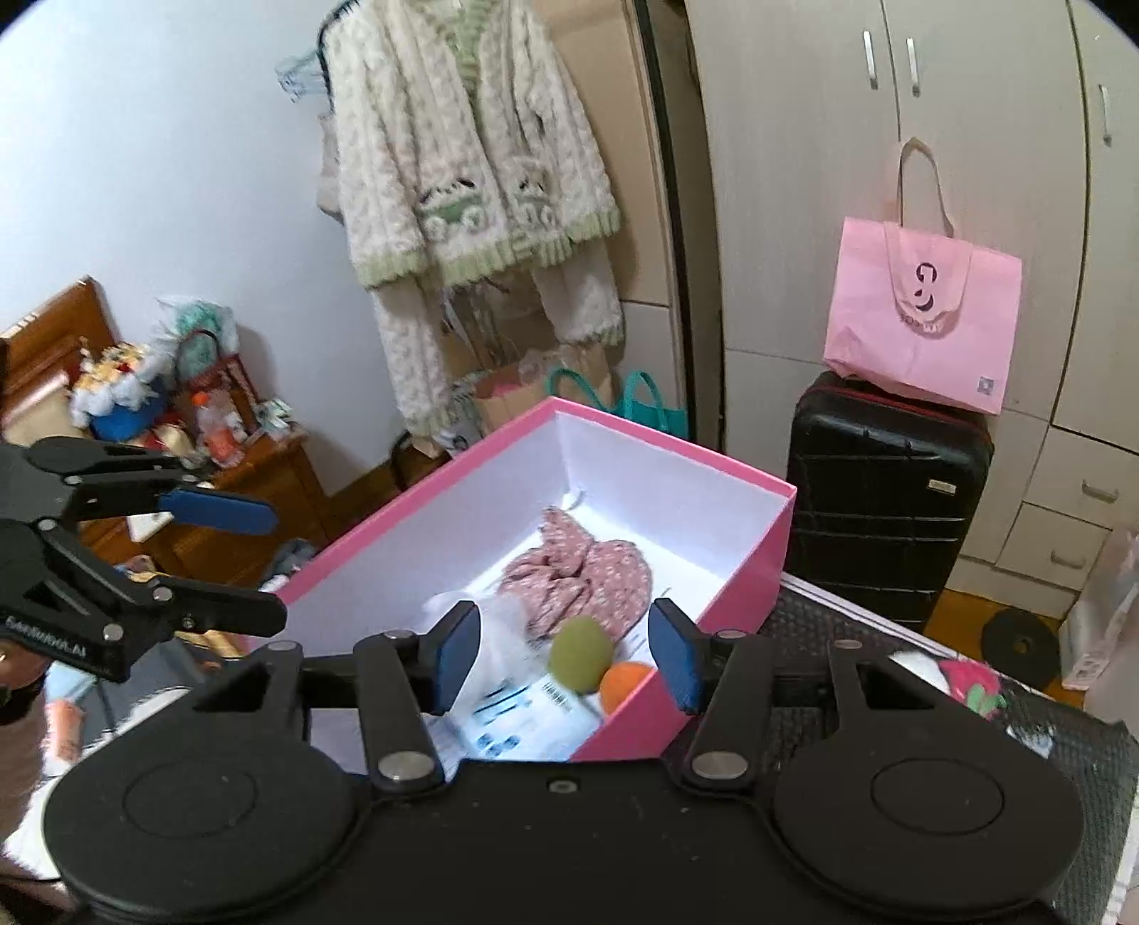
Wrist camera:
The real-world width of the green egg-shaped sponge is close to 3.8 cm.
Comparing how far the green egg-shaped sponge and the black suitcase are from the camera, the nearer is the green egg-shaped sponge.
